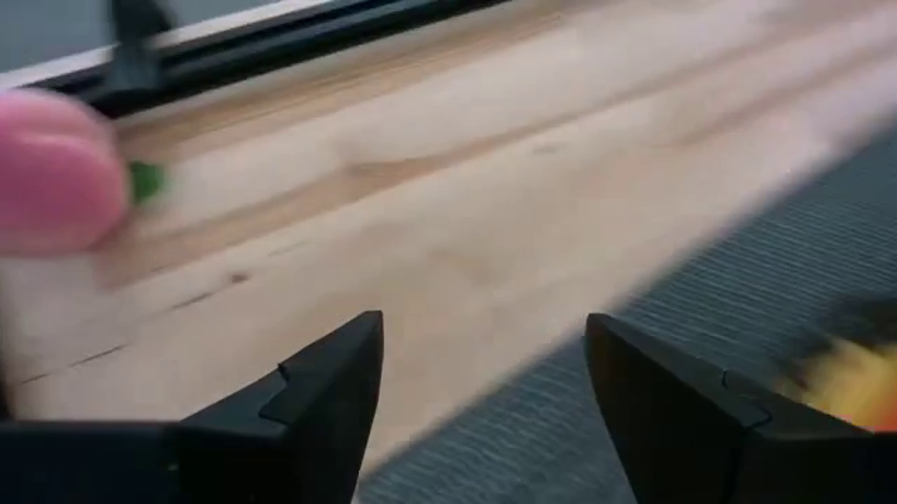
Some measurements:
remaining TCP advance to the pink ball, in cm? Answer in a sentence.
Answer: The approach-axis offset between the TCP and the pink ball is 8.9 centimetres.
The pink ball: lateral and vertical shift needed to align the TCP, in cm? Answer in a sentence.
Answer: You point straight at the pink ball after moving 17.6 centimetres left and 2.4 centimetres up.
